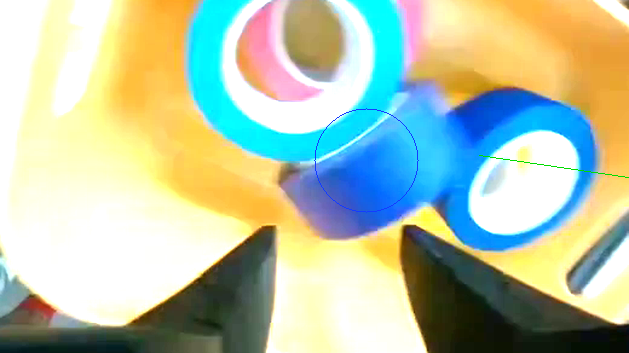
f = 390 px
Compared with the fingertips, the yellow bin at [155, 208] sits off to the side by 7 cm left.
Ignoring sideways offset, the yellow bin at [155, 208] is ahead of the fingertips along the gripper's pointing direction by 4 cm.
